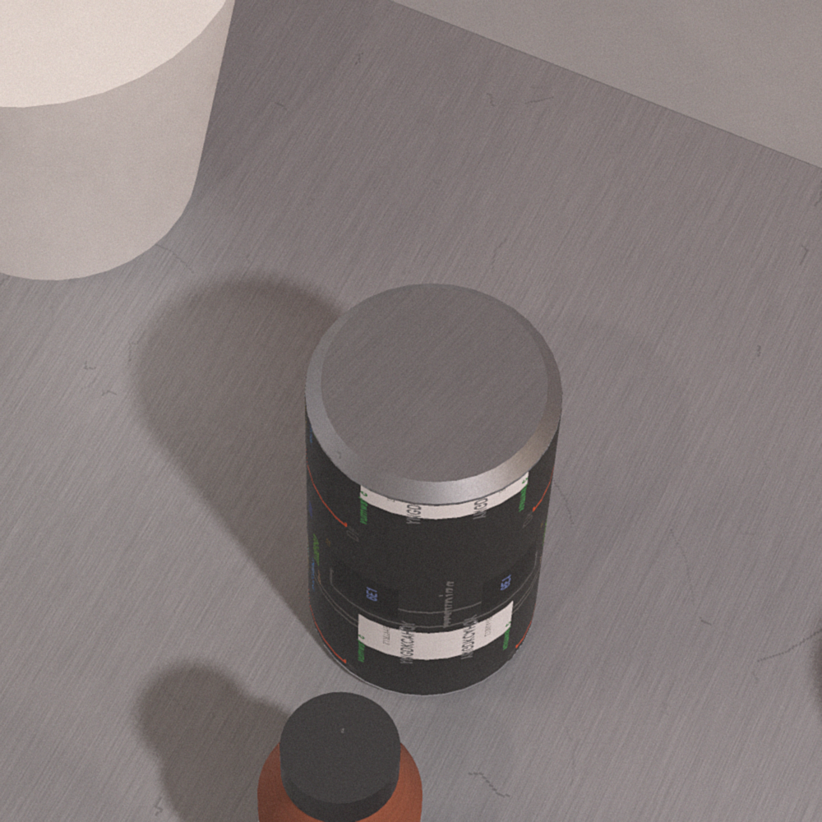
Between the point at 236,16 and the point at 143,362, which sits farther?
the point at 236,16

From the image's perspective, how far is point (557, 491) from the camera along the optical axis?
0.847m

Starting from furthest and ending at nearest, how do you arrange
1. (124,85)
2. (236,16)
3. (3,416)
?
(236,16) > (3,416) > (124,85)

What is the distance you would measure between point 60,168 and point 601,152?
7.51 inches

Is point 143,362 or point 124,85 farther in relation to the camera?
point 143,362

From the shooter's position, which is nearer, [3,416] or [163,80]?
[163,80]

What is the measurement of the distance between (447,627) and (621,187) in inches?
7.70

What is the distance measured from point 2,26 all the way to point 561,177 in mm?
203

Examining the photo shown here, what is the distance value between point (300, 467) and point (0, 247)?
0.375 feet

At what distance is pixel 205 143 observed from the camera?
2.984ft

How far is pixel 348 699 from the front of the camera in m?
0.708

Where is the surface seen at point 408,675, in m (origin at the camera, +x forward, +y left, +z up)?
(0.796, 0.001, -0.074)

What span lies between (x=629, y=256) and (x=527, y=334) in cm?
16.7

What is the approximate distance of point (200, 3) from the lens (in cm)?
79.3

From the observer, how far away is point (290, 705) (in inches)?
31.88

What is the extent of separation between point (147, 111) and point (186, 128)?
0.116 ft

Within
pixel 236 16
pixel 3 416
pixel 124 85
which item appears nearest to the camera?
pixel 124 85

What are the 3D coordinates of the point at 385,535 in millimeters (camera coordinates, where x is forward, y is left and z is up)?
(729, 6, -32)

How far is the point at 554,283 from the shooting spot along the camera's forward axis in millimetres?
885

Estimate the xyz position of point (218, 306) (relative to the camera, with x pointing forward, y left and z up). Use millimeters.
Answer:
(878, 60, 32)

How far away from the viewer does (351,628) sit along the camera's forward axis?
30.94 inches

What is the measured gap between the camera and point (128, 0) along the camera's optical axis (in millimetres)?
793

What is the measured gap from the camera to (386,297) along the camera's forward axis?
0.736 metres
